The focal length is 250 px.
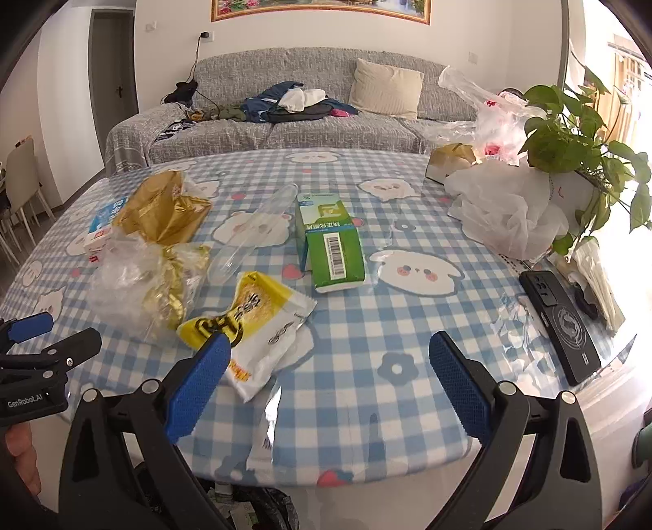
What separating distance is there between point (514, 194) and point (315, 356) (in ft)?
1.192

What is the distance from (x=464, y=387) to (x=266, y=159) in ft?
1.742

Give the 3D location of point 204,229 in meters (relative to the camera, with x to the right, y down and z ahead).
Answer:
(-0.169, -0.048, 0.302)

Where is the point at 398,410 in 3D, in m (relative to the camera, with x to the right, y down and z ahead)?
(0.048, 0.105, 0.156)

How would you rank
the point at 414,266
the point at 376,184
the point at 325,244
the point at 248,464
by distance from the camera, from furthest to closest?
the point at 376,184 → the point at 414,266 → the point at 325,244 → the point at 248,464

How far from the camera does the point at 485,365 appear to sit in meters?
0.180

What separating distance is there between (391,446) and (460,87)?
0.452 meters

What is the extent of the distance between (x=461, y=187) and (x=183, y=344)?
42.4cm

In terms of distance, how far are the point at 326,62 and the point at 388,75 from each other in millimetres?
404

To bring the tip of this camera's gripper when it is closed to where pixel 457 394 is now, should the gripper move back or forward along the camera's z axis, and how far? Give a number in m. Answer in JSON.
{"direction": "back", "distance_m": 0.053}

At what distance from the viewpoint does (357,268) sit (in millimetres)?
223

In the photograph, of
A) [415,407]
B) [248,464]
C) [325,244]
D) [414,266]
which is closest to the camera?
[248,464]

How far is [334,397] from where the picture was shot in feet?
0.538

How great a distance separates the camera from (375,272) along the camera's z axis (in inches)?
10.19

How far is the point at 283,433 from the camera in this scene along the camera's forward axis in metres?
0.141

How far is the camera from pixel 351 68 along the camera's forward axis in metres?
1.231

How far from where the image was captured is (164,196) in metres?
0.267

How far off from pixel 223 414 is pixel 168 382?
10.8 centimetres

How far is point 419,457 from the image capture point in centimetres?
12.8

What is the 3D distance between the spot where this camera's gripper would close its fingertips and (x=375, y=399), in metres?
0.076

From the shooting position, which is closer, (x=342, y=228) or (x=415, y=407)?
(x=415, y=407)

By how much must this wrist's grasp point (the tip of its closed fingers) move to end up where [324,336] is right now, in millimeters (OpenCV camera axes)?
(-8, 22, 72)

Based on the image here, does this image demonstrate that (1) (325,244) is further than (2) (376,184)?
No

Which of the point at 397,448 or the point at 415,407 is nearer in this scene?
the point at 397,448

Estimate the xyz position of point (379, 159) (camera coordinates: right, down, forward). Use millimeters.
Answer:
(106, -237, 520)

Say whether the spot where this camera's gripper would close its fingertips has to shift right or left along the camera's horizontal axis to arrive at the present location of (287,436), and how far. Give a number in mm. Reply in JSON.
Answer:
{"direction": "left", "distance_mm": 32}

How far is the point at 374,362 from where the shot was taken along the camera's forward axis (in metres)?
0.186
